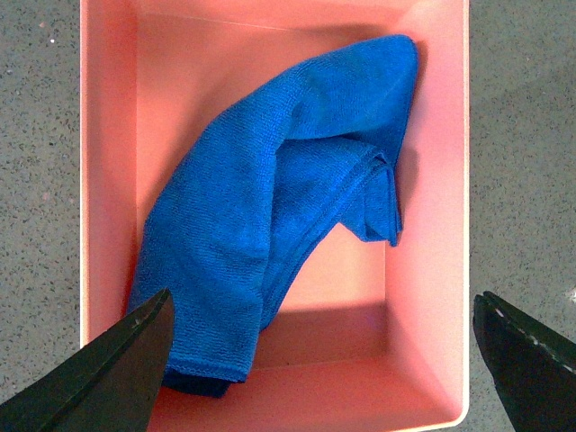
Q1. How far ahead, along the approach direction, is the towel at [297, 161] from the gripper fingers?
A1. Roughly 18.6 centimeters

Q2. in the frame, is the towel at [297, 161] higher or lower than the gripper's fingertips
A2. Higher

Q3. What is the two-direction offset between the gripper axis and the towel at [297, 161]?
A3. 0.2 centimeters left, then 3.0 centimeters down

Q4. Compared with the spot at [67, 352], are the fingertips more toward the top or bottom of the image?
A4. Top

